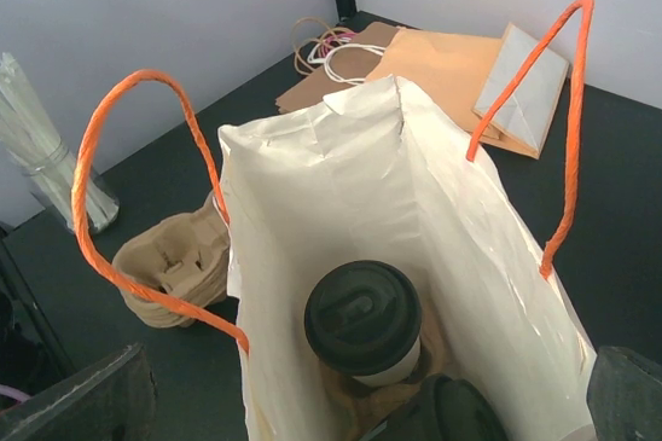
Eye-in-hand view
**Question:** After a 90-degree clockwise rotation of the image, is the orange handle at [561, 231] positioned above or below the dark cup at [445, 436]?
**Answer:** below

**Question:** If I put my fingers on the left side of the dark cup at [445, 436], from the camera's view, are they between the dark cup at [445, 436] and the orange handle?
**Answer:** no

